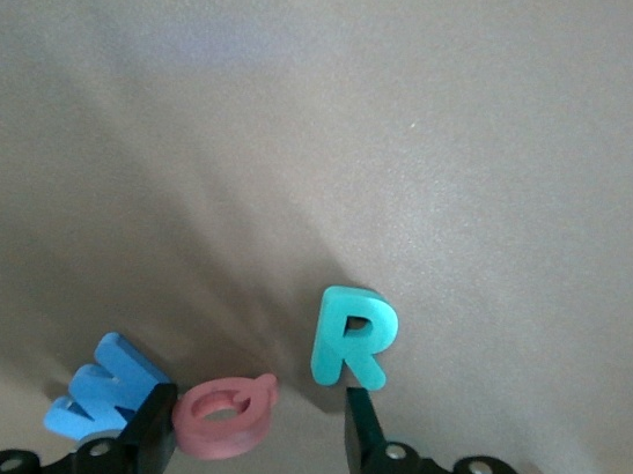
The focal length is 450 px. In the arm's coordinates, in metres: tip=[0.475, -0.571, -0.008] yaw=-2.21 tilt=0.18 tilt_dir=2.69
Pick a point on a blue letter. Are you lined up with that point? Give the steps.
Blue letter: pixel (339, 345)
Spot straight below the gripper: (262, 421)
Error right in the image ≈ 0.027 m
Error up in the image ≈ 0.035 m
Image right, in the arm's axes = (cos(yaw), sin(yaw)) = (cos(-2.21), sin(-2.21)) = (-0.597, -0.803)
Image up, in the arm's axes = (-sin(yaw), cos(yaw)) = (0.803, -0.597)
Move = error right × image right + error up × image up = 0.027 × (-0.597, -0.803) + 0.035 × (0.803, -0.597) = (0.012, -0.043) m
Target = tip + move = (0.475, -0.571) + (0.012, -0.043) = (0.487, -0.614) m
Length of the move = √(0.012² + (-0.043)²) = 0.045 m
Lined up (within 0.02 m)? 0.045 ≥ 0.02, so no
